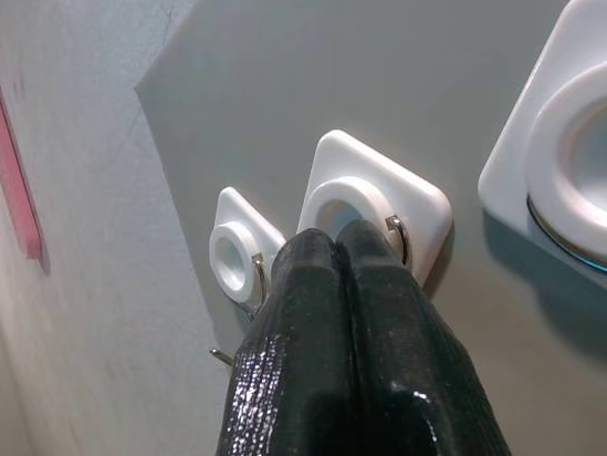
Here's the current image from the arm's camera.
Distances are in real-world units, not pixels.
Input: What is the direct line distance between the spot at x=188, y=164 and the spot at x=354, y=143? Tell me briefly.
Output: They're about 9.6 cm apart.
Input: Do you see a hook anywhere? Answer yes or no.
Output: Yes.
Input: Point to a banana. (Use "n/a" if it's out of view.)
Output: n/a
